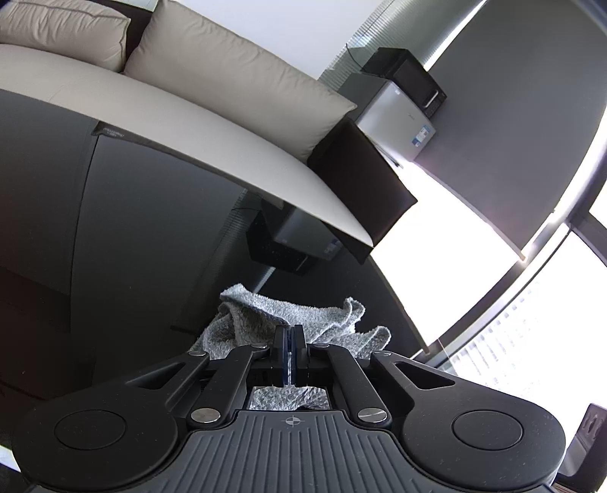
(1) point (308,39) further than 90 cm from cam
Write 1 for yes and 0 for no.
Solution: 1
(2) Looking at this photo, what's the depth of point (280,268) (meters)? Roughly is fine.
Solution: Its depth is about 0.33 m.
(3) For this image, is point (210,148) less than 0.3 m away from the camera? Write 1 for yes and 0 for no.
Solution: 0
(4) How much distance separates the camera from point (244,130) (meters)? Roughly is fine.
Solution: 0.98 m.
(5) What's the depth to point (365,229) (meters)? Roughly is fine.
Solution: It's about 0.96 m away.
